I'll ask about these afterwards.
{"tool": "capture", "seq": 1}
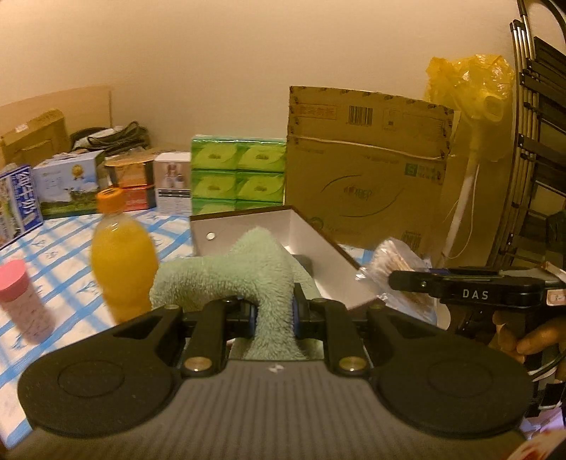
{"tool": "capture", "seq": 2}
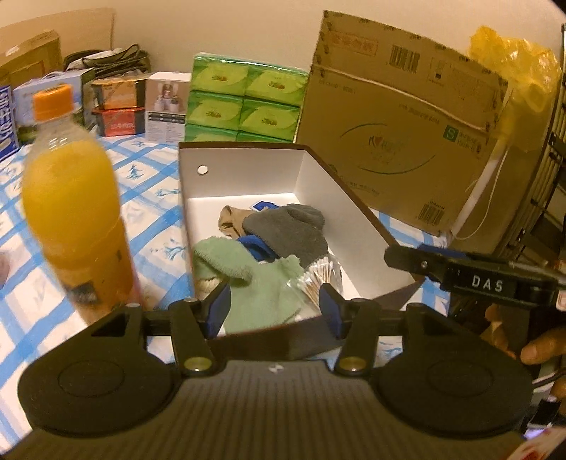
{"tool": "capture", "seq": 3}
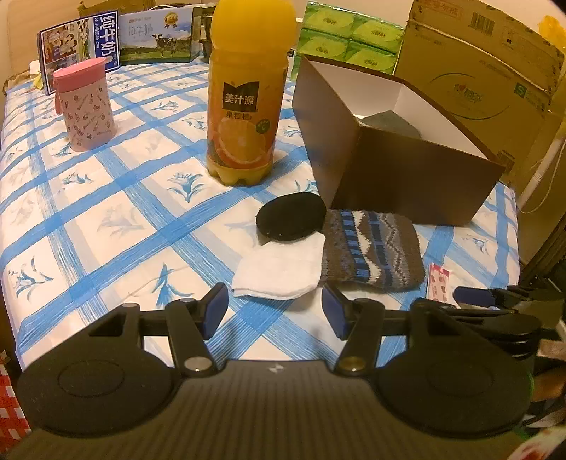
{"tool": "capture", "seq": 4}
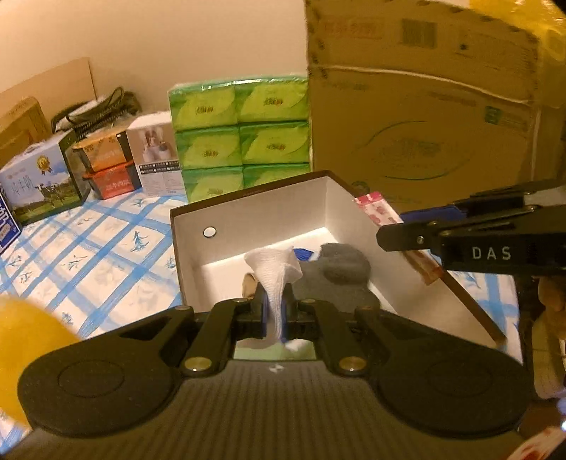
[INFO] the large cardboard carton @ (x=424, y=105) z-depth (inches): 13.0
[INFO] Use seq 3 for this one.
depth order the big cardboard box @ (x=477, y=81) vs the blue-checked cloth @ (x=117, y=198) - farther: big cardboard box
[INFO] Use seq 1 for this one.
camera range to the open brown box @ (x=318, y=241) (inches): 20.9
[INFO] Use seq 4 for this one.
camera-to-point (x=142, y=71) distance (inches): 43.0
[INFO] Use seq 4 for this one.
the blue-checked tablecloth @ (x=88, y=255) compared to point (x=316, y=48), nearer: point (x=316, y=48)
